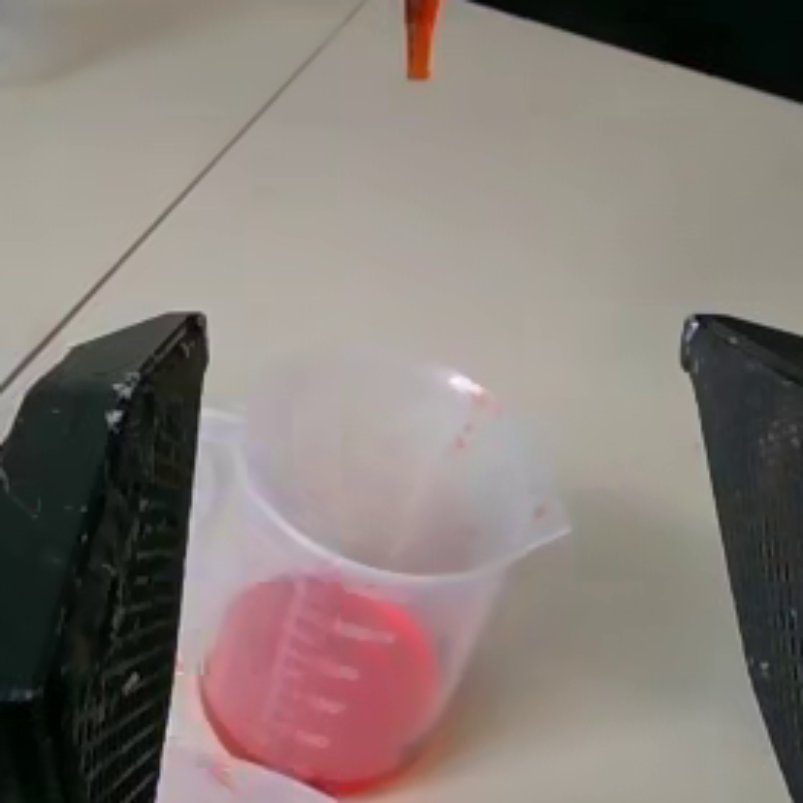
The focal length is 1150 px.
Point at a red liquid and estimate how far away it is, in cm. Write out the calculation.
Position in the image: (324, 679)
Edges: (216, 640), (427, 725)
Span in pixels = sqrt((427 - 216)**2 + (725 - 640)**2) = 227 px
Actual span ~ 5.6 cm
Distance = focal length * actual span / span in pixels = 1150 * 5.6 / 227 = 28.4 cm
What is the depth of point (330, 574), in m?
0.248
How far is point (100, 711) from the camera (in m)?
0.066
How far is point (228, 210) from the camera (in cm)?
50.3
